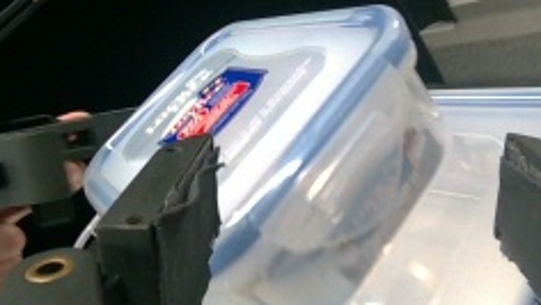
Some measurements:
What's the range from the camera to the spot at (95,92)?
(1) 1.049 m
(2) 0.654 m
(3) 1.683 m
1
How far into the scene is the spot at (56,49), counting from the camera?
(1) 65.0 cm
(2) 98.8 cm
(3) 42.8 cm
2
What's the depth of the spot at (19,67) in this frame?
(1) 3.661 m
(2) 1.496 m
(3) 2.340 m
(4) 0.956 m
4
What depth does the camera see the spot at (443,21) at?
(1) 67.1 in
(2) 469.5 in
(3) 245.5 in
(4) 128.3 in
1
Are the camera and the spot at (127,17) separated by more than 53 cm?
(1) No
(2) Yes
2
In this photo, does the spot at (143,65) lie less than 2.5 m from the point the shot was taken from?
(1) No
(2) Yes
2
